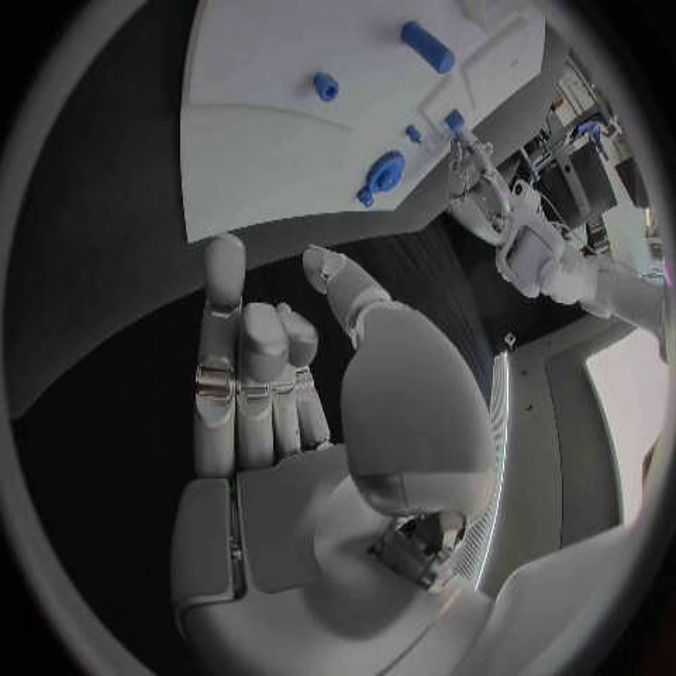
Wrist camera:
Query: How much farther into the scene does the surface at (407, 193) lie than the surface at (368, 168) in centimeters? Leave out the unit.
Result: 13.4
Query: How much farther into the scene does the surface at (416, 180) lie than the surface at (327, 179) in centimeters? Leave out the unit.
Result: 11.1
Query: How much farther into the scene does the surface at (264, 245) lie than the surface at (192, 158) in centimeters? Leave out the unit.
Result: 17.2
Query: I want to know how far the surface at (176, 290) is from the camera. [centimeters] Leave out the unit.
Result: 20.1
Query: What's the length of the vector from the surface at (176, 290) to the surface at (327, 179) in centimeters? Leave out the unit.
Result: 22.5
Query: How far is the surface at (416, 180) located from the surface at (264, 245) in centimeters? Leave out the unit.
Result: 30.5
